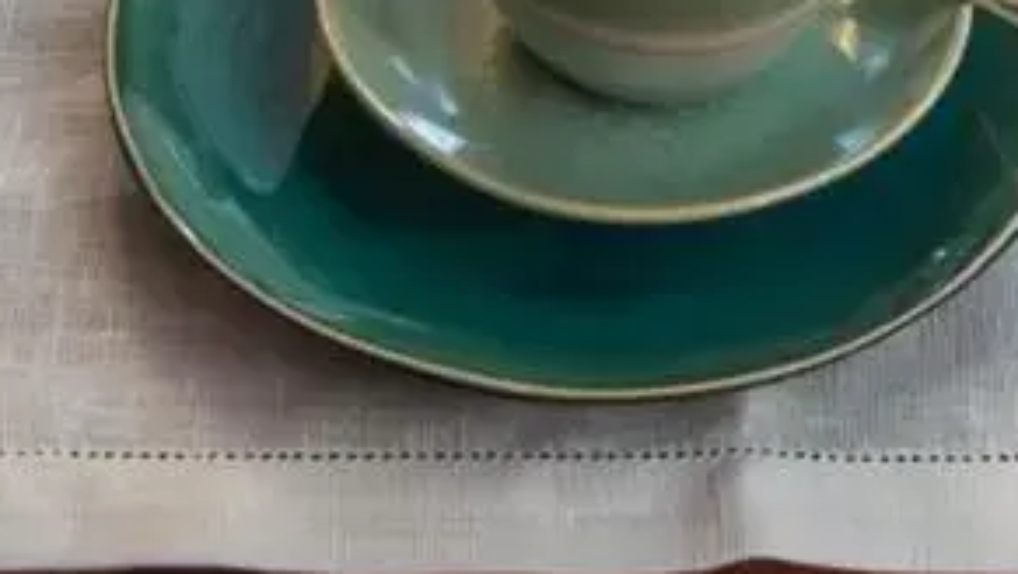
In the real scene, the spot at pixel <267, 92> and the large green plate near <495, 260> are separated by 0.3 ft, point to point.
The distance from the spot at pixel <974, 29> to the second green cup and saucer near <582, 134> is 0.4 ft.
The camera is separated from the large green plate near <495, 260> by 4.0 ft.
